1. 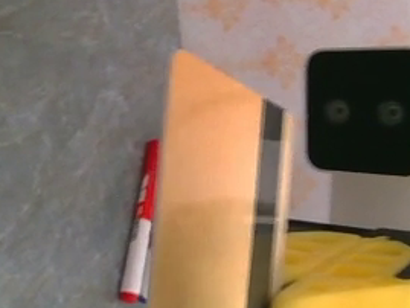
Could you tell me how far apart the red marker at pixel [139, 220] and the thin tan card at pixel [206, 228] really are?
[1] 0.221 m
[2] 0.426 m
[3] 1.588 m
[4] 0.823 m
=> [2] 0.426 m
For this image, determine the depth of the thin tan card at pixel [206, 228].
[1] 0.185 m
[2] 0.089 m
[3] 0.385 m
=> [2] 0.089 m
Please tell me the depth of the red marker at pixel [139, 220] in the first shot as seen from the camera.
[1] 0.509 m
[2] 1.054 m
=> [1] 0.509 m
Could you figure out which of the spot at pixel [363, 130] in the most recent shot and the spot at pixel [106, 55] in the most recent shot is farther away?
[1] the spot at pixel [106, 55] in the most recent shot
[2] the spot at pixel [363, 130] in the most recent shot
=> [1] the spot at pixel [106, 55] in the most recent shot
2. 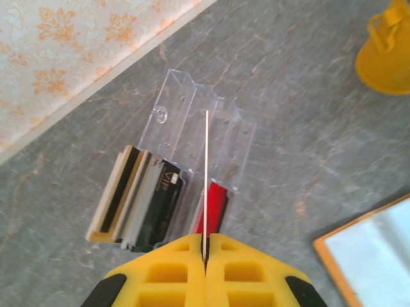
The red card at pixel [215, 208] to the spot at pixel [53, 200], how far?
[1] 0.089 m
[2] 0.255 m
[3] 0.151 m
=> [2] 0.255 m
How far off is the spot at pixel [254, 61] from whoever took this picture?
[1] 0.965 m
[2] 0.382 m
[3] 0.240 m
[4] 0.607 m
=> [2] 0.382 m
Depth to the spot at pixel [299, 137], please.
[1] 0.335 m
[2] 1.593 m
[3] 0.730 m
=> [1] 0.335 m
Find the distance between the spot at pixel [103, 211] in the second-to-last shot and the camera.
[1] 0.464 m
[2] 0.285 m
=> [1] 0.464 m
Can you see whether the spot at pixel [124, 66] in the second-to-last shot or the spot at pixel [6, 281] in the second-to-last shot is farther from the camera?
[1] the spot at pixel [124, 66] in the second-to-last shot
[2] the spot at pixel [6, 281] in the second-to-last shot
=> [1] the spot at pixel [124, 66] in the second-to-last shot
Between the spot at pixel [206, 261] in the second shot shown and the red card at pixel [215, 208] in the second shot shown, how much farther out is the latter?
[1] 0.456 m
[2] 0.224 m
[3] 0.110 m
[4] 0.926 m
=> [2] 0.224 m
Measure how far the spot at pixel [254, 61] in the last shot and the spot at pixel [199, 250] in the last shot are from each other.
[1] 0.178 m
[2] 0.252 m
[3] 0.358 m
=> [3] 0.358 m
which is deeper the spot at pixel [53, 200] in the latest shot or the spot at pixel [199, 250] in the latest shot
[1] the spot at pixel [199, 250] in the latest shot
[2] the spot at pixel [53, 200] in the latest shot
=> [2] the spot at pixel [53, 200] in the latest shot
